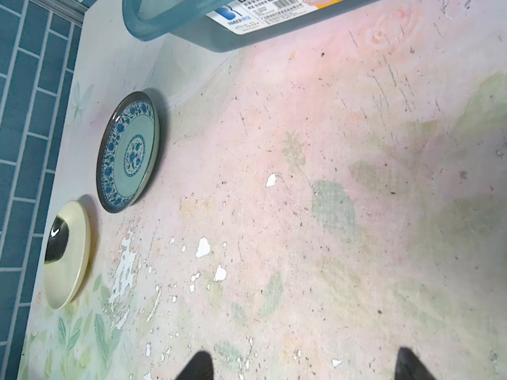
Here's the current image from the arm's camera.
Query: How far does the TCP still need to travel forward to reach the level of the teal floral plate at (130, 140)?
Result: about 34.5 centimetres
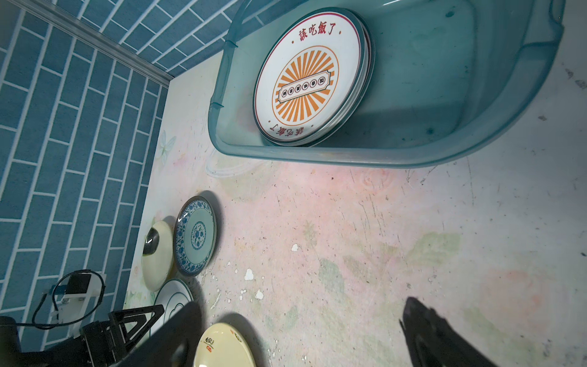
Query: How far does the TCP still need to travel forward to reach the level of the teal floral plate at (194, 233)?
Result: about 29.0 centimetres
